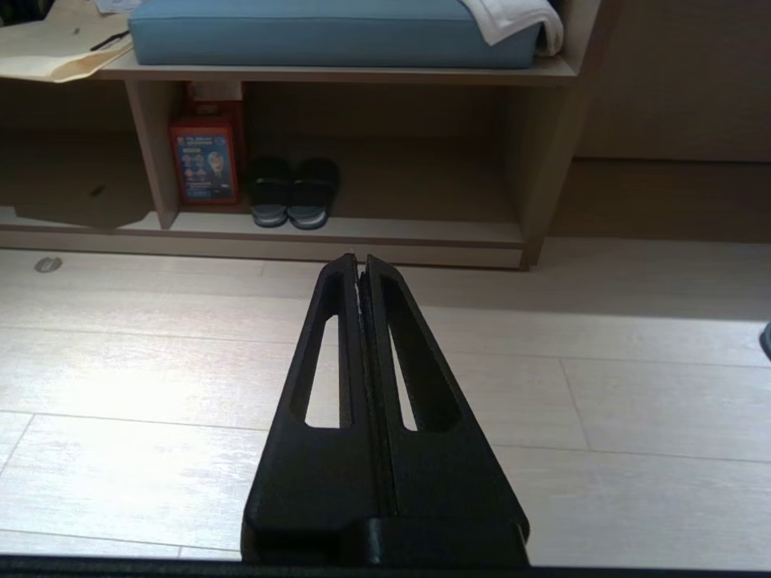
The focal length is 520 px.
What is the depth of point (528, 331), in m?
1.027
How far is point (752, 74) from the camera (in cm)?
131.9
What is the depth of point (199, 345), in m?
1.012
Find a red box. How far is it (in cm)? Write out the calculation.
Location: (199, 133)
Endpoints: (199, 116), (209, 204)
Apparent size = √((209 - 199)² + (204 - 116)²) = 89 px
Physical size ≈ 19.7 cm
Depth = focal length × physical size / apparent size = 520 × 19.7 / 89 = 115.1 cm
